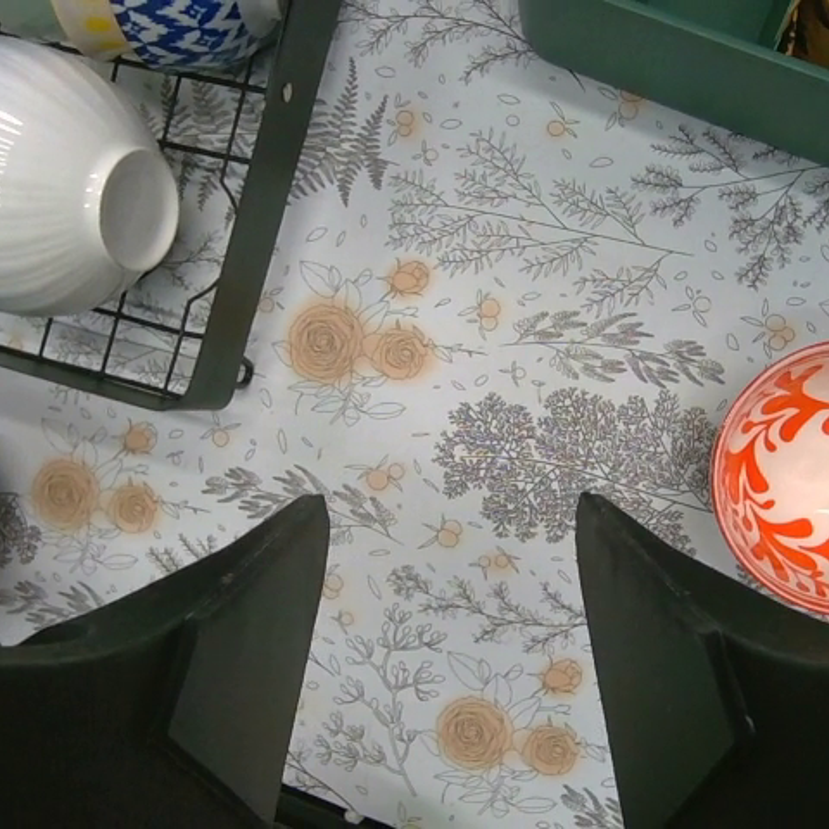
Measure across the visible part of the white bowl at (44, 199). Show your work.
Real size ≈ 10.7 cm
Edges: (41, 47), (41, 315)
Size in pixels = 315 − 47 = 268 px
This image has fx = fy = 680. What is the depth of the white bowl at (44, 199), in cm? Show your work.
Depth = focal length × real size / size in pixels = 680 × 10.7 / 268 = 27.1 cm
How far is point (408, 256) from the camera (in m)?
0.354
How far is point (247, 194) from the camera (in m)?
0.295
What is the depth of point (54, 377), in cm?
31.3
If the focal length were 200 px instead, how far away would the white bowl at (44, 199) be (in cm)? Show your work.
Depth = focal length × real size / size in pixels = 200 × 10.7 / 268 = 8.0 cm
